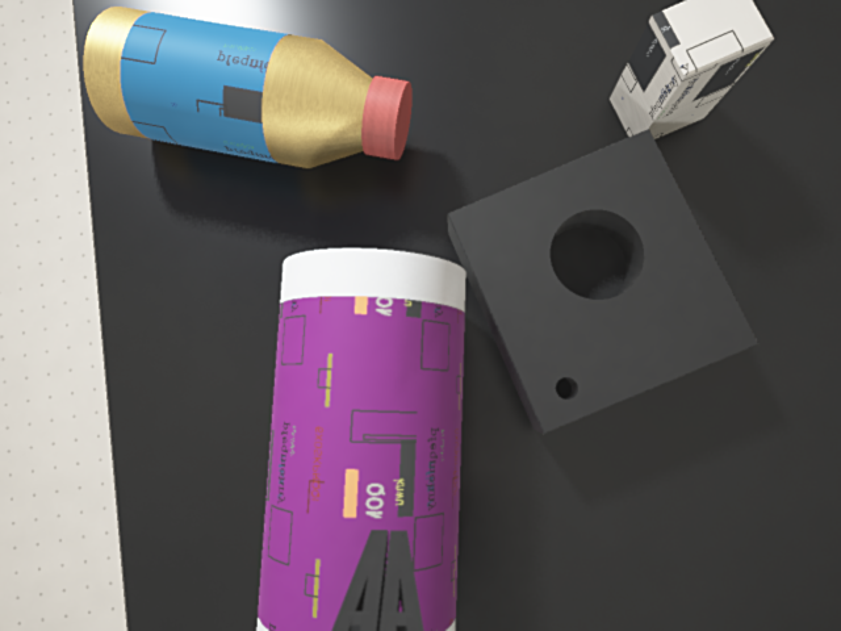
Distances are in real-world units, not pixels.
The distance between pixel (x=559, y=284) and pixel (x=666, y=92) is 78mm.
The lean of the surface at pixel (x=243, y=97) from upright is 61 degrees.
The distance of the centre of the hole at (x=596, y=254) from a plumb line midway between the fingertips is 113mm.
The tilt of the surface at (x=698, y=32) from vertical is 90 degrees.
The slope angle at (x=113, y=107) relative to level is 58 degrees.
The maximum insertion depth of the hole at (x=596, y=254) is 23mm.
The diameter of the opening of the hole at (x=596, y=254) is 34mm.
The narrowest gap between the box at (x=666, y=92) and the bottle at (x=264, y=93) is 85mm.
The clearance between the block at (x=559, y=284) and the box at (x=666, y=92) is 5mm.
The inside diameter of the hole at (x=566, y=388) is 8mm.
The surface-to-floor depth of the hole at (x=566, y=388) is 12mm.
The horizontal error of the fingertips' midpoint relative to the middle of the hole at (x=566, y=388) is 69mm.
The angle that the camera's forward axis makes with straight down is 9 degrees.
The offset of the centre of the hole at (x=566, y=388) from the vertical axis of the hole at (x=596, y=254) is 51mm.
